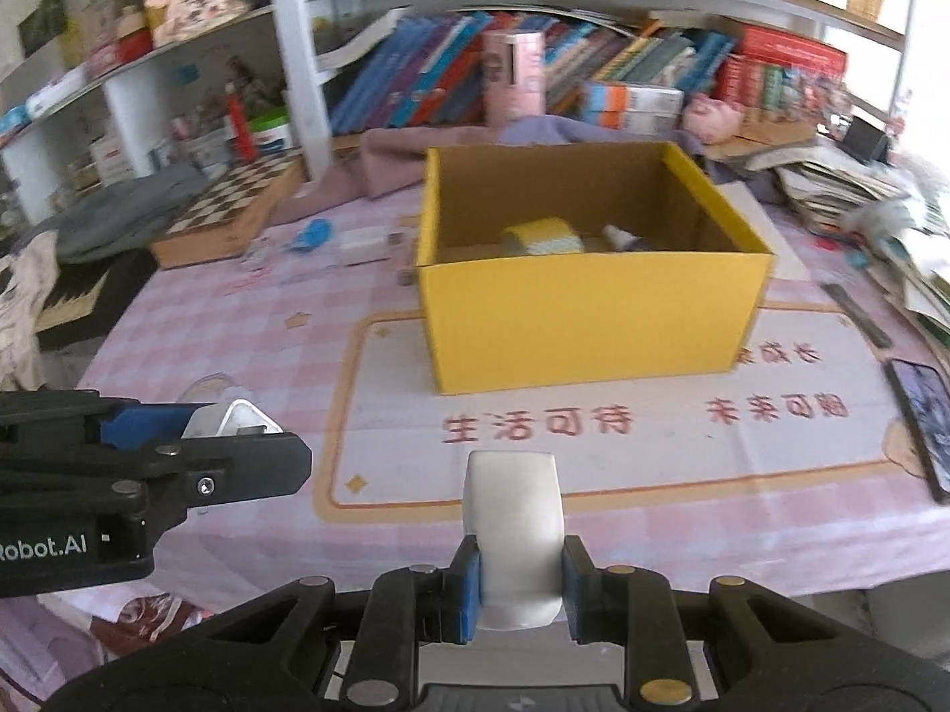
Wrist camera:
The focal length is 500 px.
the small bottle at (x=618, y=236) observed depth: 47.1 centimetres
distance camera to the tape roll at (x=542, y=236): 37.0 centimetres
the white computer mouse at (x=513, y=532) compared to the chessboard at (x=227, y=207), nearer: the white computer mouse
